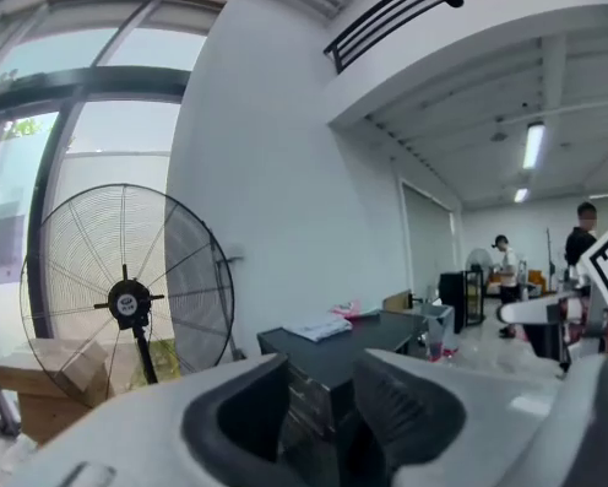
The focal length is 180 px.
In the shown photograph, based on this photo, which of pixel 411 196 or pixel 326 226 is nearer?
pixel 326 226

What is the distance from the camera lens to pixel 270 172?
116.3cm

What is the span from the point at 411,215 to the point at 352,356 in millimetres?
2636

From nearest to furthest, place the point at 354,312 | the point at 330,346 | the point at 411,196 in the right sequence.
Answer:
the point at 330,346, the point at 354,312, the point at 411,196

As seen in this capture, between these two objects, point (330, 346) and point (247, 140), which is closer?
point (330, 346)

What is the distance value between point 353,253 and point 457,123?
1978 mm

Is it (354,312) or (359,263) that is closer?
(354,312)

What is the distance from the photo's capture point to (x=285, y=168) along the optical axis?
1227mm

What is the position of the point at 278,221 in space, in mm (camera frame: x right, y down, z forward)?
(-158, -140, 1157)

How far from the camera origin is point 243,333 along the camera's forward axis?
937 mm

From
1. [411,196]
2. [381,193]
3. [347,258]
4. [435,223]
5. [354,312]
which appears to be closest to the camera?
[354,312]

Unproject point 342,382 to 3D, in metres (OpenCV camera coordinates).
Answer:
(0.087, 0.323, 0.357)

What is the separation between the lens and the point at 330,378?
0.38 meters

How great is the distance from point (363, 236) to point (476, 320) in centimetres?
295.6

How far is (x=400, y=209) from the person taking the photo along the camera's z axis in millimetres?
2058

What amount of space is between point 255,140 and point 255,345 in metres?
1.27

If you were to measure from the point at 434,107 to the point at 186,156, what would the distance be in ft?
7.20

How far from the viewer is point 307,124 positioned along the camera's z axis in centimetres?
138.8

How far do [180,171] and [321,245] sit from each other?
3.253ft

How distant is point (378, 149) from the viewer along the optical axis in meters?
1.93

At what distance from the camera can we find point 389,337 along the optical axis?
0.54 metres

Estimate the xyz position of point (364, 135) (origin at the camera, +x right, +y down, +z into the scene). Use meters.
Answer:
(0.621, -1.149, 1.757)

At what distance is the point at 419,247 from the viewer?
2587mm
